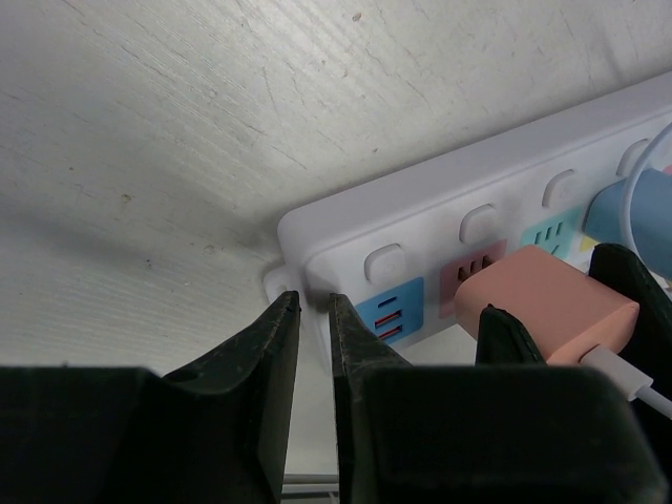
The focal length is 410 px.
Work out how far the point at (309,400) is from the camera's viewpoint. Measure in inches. 9.3 in
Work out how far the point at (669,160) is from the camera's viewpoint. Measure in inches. 7.5 in
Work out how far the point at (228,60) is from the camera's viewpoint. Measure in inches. 4.7 in
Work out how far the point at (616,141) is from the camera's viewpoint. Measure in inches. 6.5 in
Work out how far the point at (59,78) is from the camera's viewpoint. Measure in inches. 4.2 in
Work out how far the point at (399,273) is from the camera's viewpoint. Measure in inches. 6.1 in
